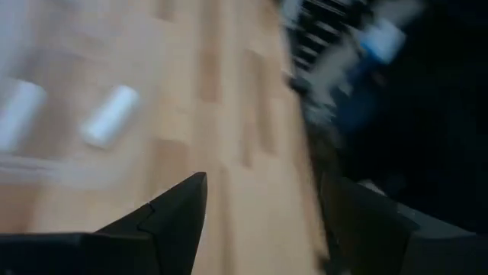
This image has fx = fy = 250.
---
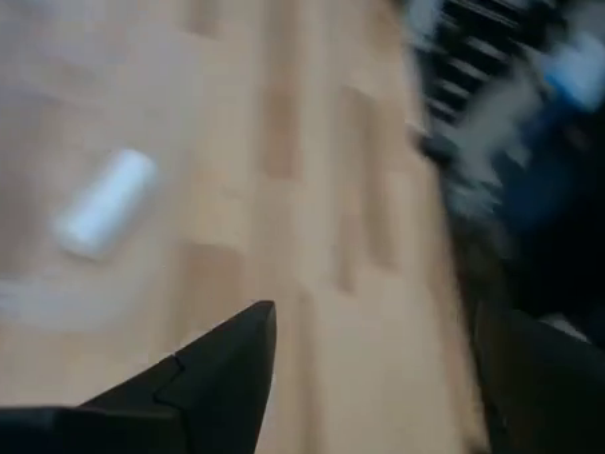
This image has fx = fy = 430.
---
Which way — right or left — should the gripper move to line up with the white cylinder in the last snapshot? Left
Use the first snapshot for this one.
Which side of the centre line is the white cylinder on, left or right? Left
